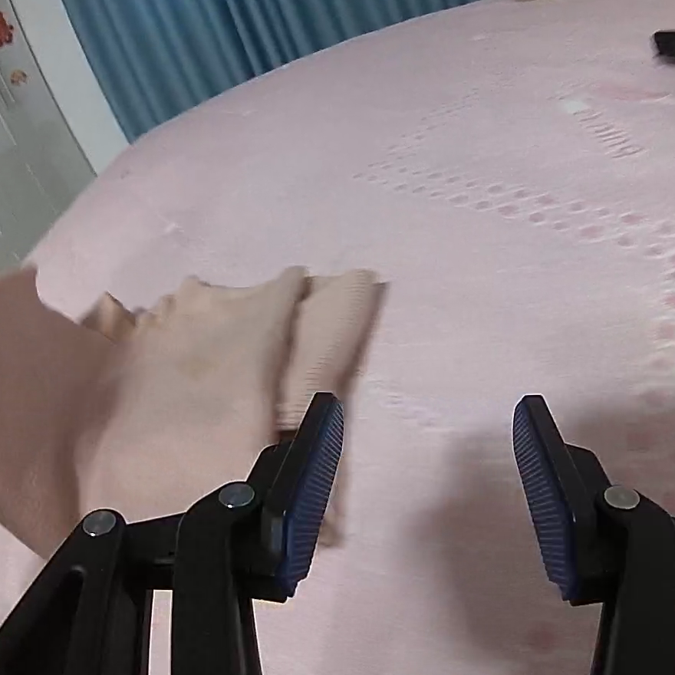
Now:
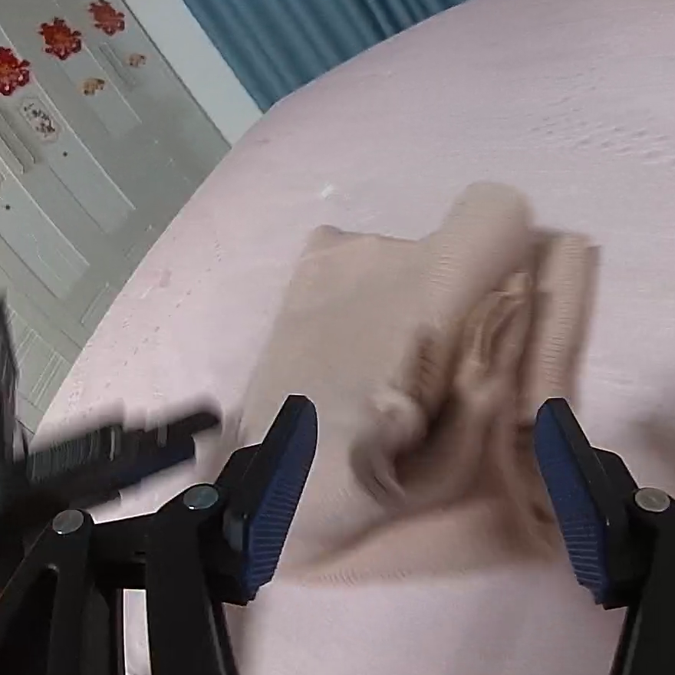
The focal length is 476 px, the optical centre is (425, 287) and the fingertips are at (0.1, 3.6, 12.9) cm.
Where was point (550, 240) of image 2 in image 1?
[342, 278]
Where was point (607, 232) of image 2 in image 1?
[397, 269]
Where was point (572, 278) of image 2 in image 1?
[351, 315]
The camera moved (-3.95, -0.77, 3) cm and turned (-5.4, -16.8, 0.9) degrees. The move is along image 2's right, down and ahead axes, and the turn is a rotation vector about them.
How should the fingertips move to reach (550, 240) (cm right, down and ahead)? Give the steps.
In image 1: (342, 278)
Lens distortion: small
With the camera's turn undone = (342, 278) rotated by (5.4, 16.8, -0.9) degrees = (482, 233)
Shift in x = 482 - 550 = -68 px
Pixels from centre = 482 - 425 = 57 px
Depth = (focal length * move right - pixels from centre * move ahead) / shift = (476 * (-3.95) - 57 * 3) / (-68) = (-1880.2 - 171) / (-68) = -2051.2 / (-68) = 30.2 cm
Right of the camera: about 8.1 cm
Down from the camera: about -3.0 cm
From the fingertips = (right, down, depth) - fingertips = (8.1, -3.0, 30.2) - (0.1, 3.6, 12.9) = (8.0, -6.6, 17.3) cm
Between the fingers? no
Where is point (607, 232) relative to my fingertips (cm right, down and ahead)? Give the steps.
In image 1: (397, 269)
Lens distortion: too large to triangulate
Depth by eye: about 29.0 cm
Right of the camera: about 11.8 cm
Down from the camera: about -3.6 cm
From the fingertips = (right, down, depth) - fingertips = (11.8, -3.6, 29.0) - (0.1, 3.6, 12.9) = (11.7, -7.2, 16.1) cm
Between the fingers? no
